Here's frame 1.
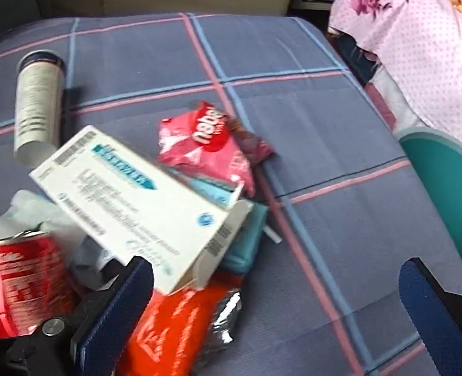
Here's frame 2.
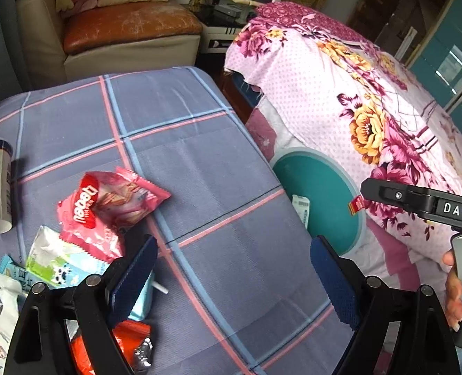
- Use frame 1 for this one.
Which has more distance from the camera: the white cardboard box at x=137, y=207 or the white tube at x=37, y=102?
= white tube
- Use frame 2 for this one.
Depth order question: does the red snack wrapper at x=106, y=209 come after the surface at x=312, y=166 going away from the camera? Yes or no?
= no
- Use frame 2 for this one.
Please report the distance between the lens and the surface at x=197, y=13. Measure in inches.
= 43.4
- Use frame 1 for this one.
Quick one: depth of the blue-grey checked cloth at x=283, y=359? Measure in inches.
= 7.8
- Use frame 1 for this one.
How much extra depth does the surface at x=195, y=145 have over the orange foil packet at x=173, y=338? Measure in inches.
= 1.8
